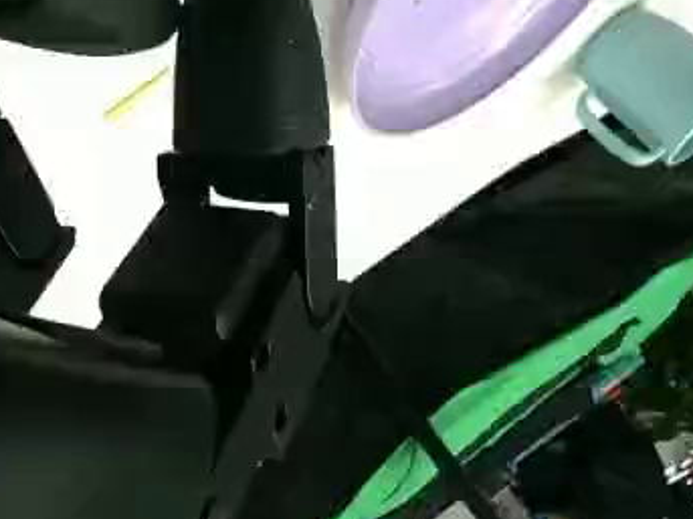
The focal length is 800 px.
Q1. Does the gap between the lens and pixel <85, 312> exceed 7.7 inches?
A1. yes

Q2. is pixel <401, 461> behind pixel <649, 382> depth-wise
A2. no

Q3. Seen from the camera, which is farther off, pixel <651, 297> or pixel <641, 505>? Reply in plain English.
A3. Pixel <641, 505> lies farther out.

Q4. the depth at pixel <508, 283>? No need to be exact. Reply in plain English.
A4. Close to 42 inches.

